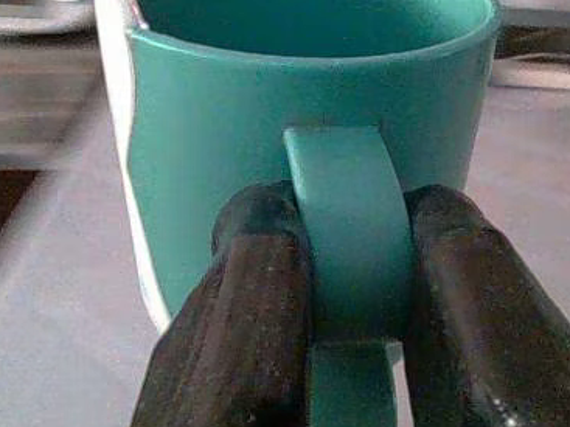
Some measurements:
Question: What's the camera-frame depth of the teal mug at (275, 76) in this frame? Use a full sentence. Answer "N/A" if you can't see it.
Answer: The z-distance from the camera to the teal mug at (275, 76) is 0.092 m.

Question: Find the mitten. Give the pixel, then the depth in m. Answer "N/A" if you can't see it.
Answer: N/A

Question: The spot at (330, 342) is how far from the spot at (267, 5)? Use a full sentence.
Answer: Measured in 3D, the distance from the spot at (267, 5) to the spot at (330, 342) is 0.113 m.

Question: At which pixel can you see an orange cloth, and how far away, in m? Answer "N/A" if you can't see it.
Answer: N/A

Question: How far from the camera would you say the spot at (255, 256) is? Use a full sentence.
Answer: The camera depth at the spot at (255, 256) is 0.073 m.

